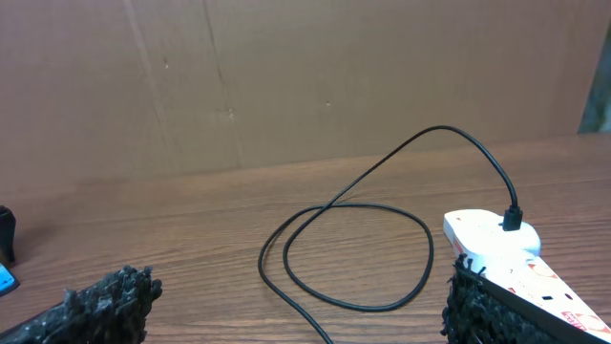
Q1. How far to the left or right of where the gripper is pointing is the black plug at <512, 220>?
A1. I'd say 19.0 centimeters right.

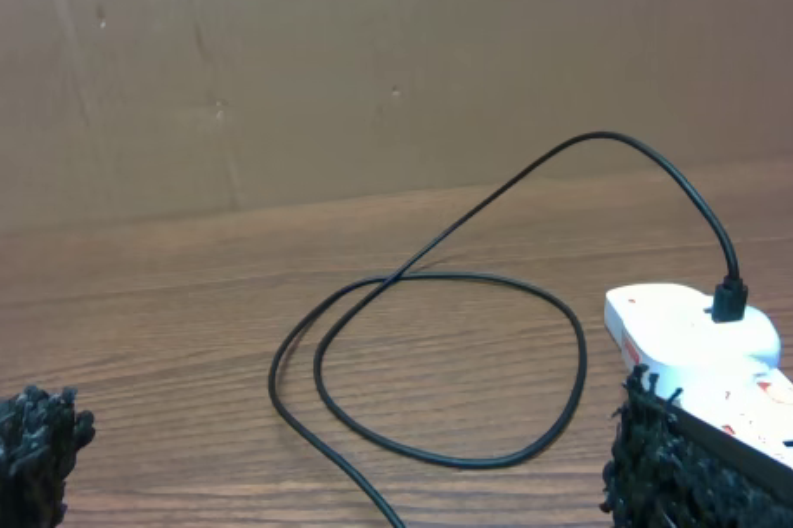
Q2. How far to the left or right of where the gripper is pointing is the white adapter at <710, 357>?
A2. I'd say 17.6 centimeters right.

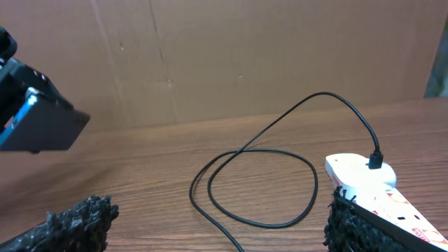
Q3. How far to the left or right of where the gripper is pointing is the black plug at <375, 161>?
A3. I'd say 19.0 centimeters right.

